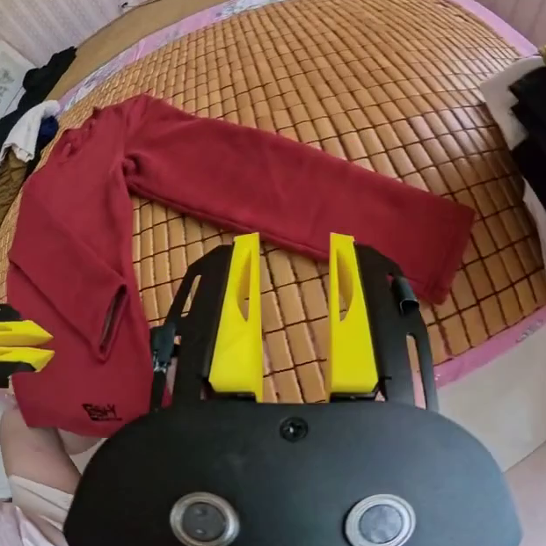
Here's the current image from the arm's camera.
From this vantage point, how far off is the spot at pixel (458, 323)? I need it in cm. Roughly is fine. roughly 20 cm
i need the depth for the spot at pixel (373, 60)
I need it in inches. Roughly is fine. roughly 11 in
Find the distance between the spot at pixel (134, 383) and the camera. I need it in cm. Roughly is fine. roughly 27 cm
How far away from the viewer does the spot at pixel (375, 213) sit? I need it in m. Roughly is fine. roughly 0.24 m
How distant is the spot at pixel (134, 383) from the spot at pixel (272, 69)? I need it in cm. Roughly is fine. roughly 51 cm
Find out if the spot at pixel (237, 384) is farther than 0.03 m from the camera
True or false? true
